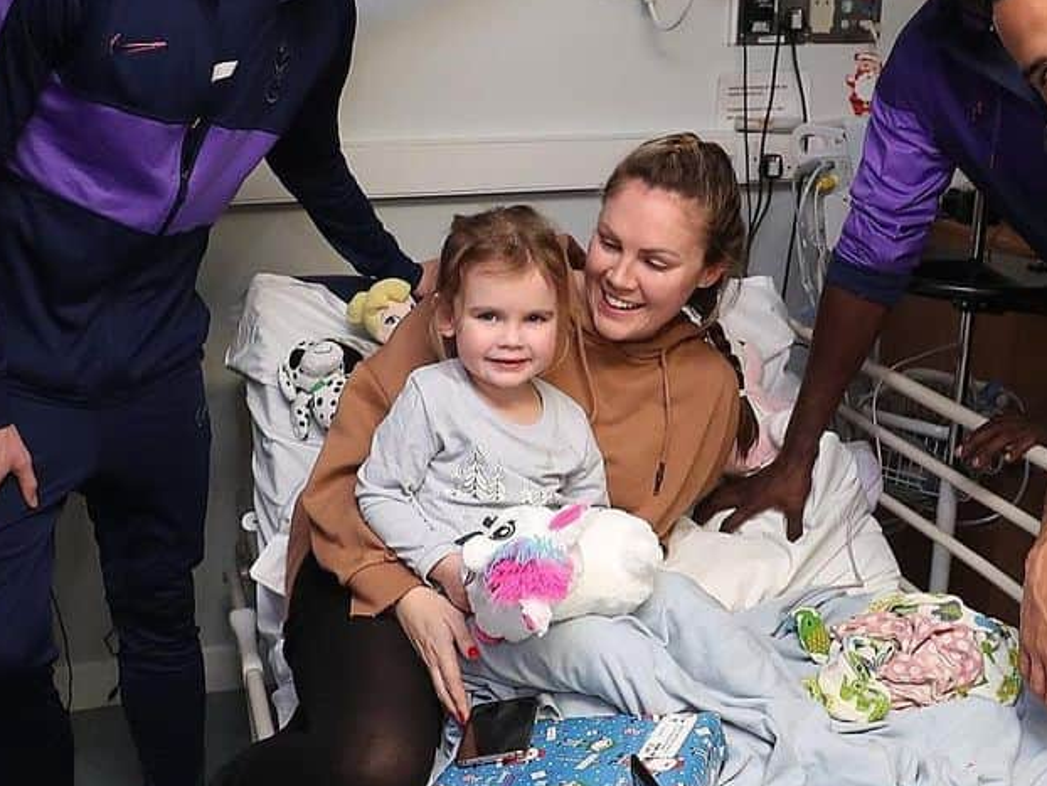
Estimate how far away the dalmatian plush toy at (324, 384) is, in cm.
227.9
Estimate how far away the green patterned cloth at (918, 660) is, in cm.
173.6
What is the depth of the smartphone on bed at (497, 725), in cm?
170.2
